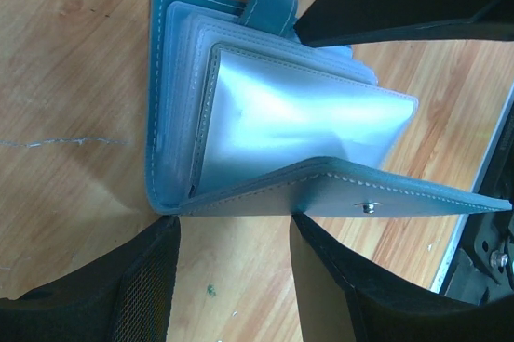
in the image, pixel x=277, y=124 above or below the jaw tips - above
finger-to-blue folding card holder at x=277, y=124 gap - 0.04 meters
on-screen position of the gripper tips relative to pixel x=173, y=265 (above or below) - above
